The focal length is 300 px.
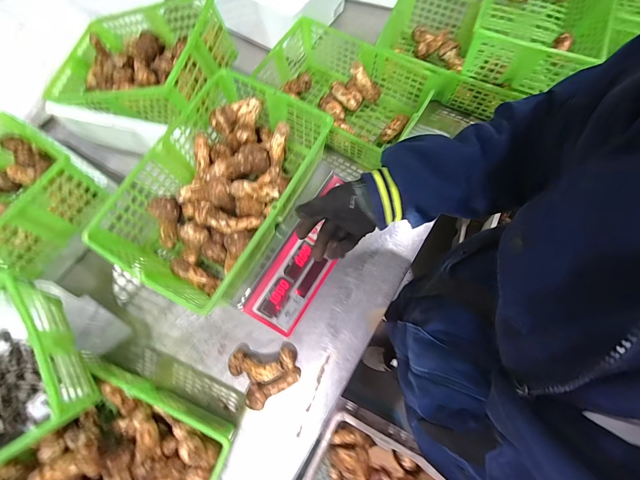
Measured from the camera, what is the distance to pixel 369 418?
781mm

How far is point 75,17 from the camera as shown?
684 millimetres

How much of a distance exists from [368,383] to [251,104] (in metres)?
1.066

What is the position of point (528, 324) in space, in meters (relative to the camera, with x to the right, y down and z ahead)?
(0.139, 0.056, 0.198)

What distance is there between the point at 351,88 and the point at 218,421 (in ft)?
2.367

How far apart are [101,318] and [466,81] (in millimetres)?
863

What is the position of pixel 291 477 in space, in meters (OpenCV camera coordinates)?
(-0.049, 0.407, 0.510)

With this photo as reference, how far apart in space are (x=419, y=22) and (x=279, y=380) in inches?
34.23

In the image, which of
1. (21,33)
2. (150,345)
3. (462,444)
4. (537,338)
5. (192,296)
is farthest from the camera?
(21,33)

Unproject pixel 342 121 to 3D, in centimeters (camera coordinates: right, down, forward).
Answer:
(4.8, -25.9, 65.1)

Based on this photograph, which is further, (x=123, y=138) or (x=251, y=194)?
(x=123, y=138)

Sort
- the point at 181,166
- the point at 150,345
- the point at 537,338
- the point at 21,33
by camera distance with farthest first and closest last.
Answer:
the point at 21,33
the point at 150,345
the point at 181,166
the point at 537,338

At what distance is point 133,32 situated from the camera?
599mm

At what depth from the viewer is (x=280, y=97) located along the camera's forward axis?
467 mm

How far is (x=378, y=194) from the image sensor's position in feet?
1.207

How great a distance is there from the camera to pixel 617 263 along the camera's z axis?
15.6 centimetres

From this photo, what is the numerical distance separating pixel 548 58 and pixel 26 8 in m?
1.079

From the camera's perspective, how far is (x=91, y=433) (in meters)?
0.479

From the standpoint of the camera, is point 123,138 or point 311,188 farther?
point 123,138

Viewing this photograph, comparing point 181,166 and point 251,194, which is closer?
point 251,194

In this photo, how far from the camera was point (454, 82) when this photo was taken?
0.610 m

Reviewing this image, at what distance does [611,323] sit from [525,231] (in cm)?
8.3

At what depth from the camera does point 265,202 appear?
0.457m
